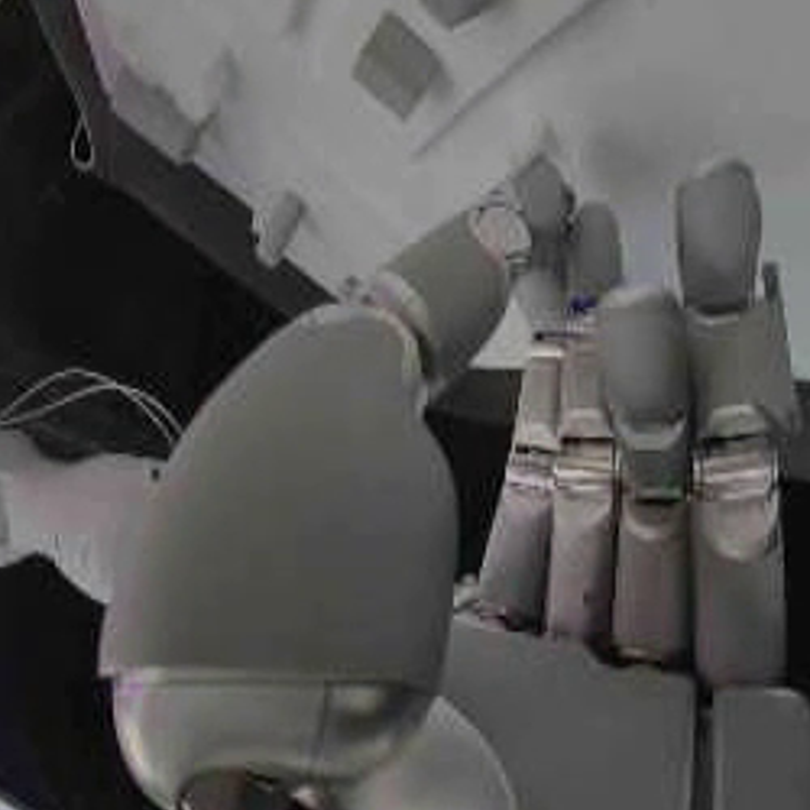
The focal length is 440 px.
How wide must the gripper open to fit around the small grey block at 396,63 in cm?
2.1 cm
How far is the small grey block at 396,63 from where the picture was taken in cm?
11.5 cm
